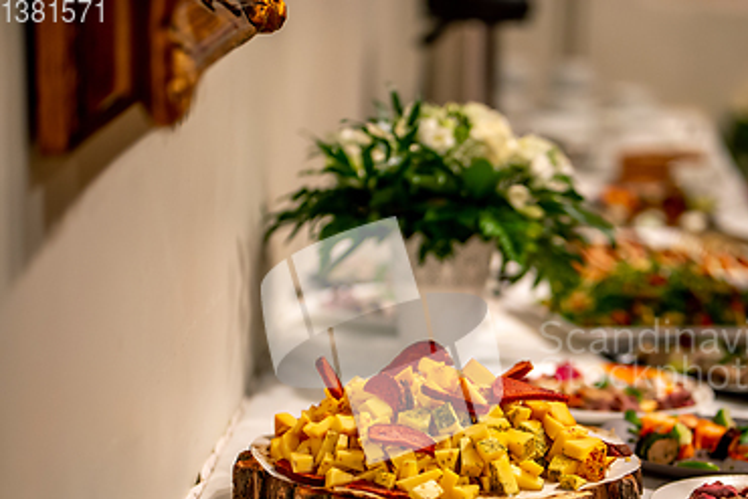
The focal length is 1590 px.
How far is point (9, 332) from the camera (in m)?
1.180
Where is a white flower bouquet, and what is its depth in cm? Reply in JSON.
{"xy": [451, 186], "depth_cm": 200.1}
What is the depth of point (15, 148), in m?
1.181
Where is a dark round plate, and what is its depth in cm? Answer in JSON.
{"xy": [740, 467], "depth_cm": 170.8}
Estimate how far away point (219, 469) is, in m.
1.672
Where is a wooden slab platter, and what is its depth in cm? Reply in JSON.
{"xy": [439, 463], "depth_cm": 148.1}
